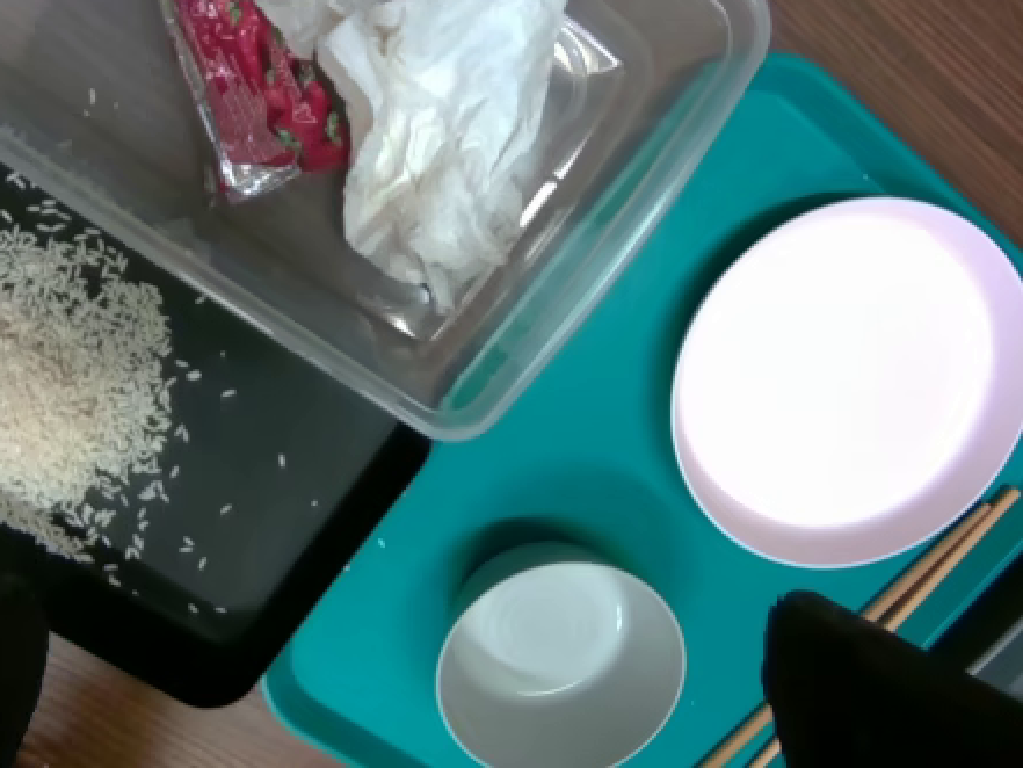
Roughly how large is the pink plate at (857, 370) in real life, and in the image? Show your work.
Physical size ≈ 18.9 cm
Edges: (715, 522), (993, 243)
Apparent size = √((993 - 715)² + (522 - 243)²) = 394 px
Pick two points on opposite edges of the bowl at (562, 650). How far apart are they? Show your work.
Physical size ≈ 12.0 cm
Edges: (441, 655), (685, 655)
Apparent size = 685 - 441 = 244 px
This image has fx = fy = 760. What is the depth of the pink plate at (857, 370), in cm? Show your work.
Distance = focal length · physical size / apparent size = 760 · 18.9 / 394 = 36.5 cm
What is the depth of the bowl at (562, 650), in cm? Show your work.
Distance = focal length · physical size / apparent size = 760 · 12.0 / 244 = 37.4 cm
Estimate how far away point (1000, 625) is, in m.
0.40
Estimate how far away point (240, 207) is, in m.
0.34
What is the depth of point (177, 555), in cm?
38.3
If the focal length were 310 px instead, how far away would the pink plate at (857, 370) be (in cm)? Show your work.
Distance = focal length · physical size / apparent size = 310 · 18.9 / 394 = 14.9 cm
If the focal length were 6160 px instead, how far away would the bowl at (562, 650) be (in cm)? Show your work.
Distance = focal length · physical size / apparent size = 6160 · 12.0 / 244 = 303.0 cm
